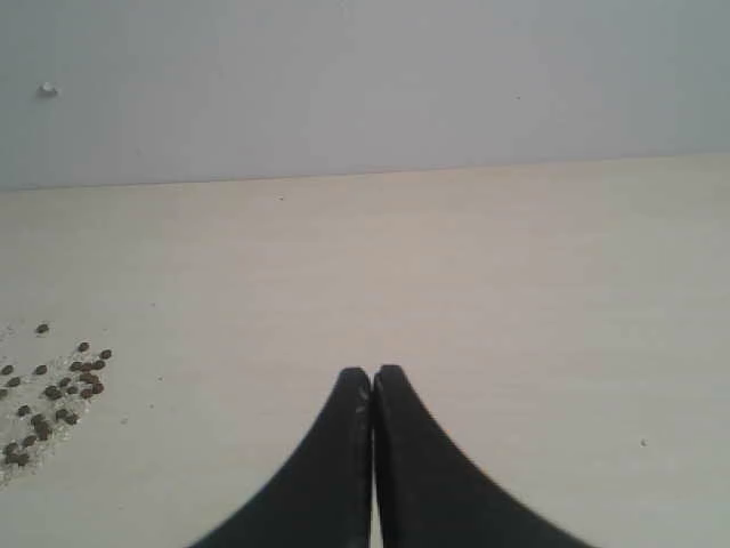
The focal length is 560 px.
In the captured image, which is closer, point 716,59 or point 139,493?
point 139,493

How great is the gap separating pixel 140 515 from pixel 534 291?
1.047ft

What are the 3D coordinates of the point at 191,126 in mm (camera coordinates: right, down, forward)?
(-204, -150, 668)

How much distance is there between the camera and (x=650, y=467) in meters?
0.314

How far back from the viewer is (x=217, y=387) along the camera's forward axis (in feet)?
1.296

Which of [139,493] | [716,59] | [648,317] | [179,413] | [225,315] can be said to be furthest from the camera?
[716,59]

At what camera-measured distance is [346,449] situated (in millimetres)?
84

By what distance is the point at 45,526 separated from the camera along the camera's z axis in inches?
12.35

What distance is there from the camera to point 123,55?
627 mm

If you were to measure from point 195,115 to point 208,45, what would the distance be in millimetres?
86

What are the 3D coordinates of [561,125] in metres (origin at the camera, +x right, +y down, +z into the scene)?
(0.221, -0.142, 0.632)

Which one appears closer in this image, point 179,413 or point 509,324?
point 179,413

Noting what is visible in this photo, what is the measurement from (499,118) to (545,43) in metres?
0.088

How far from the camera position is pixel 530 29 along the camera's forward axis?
0.575 metres

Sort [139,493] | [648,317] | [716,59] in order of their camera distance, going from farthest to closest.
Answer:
[716,59], [648,317], [139,493]

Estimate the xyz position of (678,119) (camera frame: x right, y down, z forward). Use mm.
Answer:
(343, -145, 618)

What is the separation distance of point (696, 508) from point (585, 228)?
0.290 metres

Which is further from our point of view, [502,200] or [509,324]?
[502,200]

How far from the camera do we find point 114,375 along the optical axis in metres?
0.415

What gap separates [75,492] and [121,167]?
47.2 cm

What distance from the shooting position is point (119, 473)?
0.341 metres

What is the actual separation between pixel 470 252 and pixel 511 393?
0.568 feet

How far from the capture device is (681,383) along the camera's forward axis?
364mm
